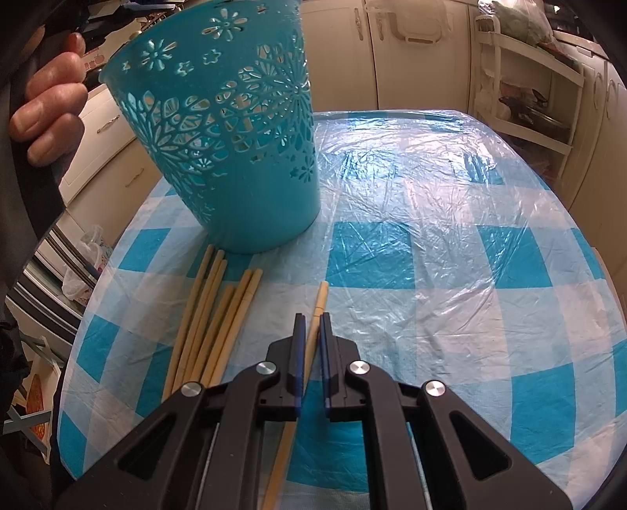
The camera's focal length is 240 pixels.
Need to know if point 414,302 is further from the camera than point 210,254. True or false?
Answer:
False.
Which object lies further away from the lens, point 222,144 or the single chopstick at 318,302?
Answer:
The single chopstick at 318,302.
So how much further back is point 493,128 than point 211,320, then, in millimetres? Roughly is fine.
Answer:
346 millimeters.
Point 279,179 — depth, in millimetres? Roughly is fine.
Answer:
132 millimeters.
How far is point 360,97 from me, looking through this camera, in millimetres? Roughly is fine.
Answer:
775 millimeters.
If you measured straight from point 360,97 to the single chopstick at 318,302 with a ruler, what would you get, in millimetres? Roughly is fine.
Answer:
945 millimeters.
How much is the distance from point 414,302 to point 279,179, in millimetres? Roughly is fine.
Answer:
104 millimeters.
